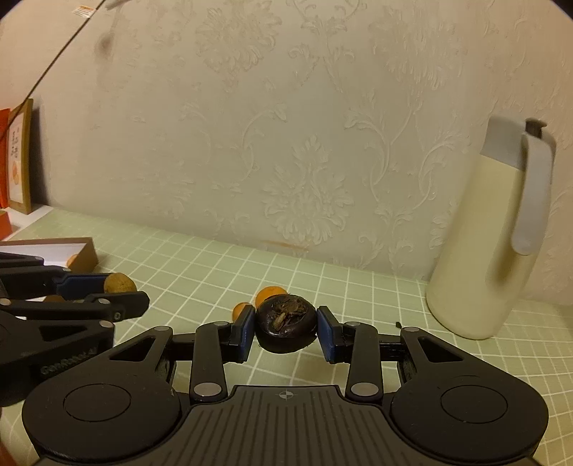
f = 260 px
Prompt: Which is further into the scene, the spot at <220, 61> or the spot at <268, 384>?
Response: the spot at <220, 61>

Prompt: What's the distance from my viewpoint to the spot at <291, 104>? No need to be exact.
Response: 341 mm

Prompt: Measure how far the spot at <291, 104> and the spot at <220, 61> are from each other. No need to be exact.
Response: 137 mm

Prompt: Between the spot at <439, 99> and the spot at <345, 207>, which is further from where the shot was taken?
Response: the spot at <345, 207>

Prompt: Tell me the distance from the viewpoint to the spot at <271, 51>. No need to be exact.
Response: 308 mm

Prompt: Guess how far the spot at <205, 36> is from the lens. No need to be exact.
Response: 311 mm

Prompt: Estimate how far the spot at <345, 207> lies from the spot at <439, 99> in the physical scene. No need to be exact.
Response: 216 mm

